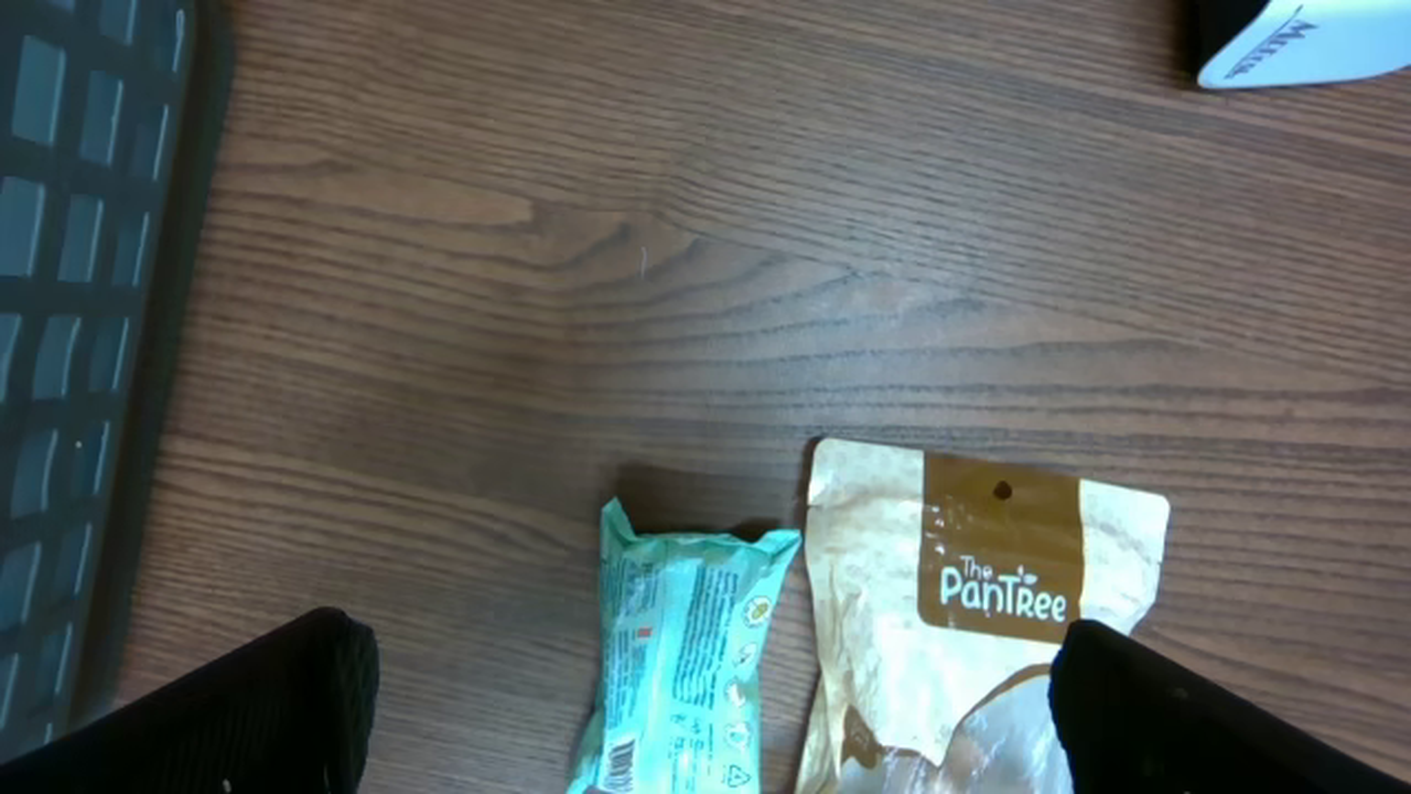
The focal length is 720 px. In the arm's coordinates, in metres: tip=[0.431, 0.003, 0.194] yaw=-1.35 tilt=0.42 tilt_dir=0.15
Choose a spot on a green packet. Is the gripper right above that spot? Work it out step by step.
Green packet: pixel (688, 585)
Going straight down, the gripper lands at: (688, 462)
Offset right in the image ≈ 0.000 m
Offset up in the image ≈ -0.042 m
Image right, in the arm's axes = (cos(yaw), sin(yaw)) = (cos(-1.35), sin(-1.35)) = (0.219, -0.976)
Image up, in the arm's axes = (-sin(yaw), cos(yaw)) = (0.976, 0.219)
Move = offset right × image right + offset up × image up = 0.000 × (0.219, -0.976) + (-0.042) × (0.976, 0.219) = (-0.041, -0.009) m
New position = tip + move = (0.431, 0.003) + (-0.041, -0.009) = (0.390, -0.006) m
Length of the move = √((-0.041)² + (-0.009)²) = 0.042 m
Lined up (within 0.02 m)? 0.042 ≥ 0.02, so no
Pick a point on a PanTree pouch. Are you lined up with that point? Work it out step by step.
PanTree pouch: pixel (966, 552)
Going straight down, the gripper lands at: (688, 462)
Offset right in the image ≈ 0.107 m
Offset up in the image ≈ -0.031 m
Image right, in the arm's axes = (cos(yaw), sin(yaw)) = (cos(-1.35), sin(-1.35)) = (0.219, -0.976)
Image up, in the arm's axes = (-sin(yaw), cos(yaw)) = (0.976, 0.219)
Move = offset right × image right + offset up × image up = 0.107 × (0.219, -0.976) + (-0.031) × (0.976, 0.219) = (-0.007, -0.111) m
New position = tip + move = (0.431, 0.003) + (-0.007, -0.111) = (0.424, -0.108) m
Length of the move = √((-0.007)² + (-0.111)²) = 0.111 m
Lined up (within 0.02 m)? 0.111 ≥ 0.02, so no
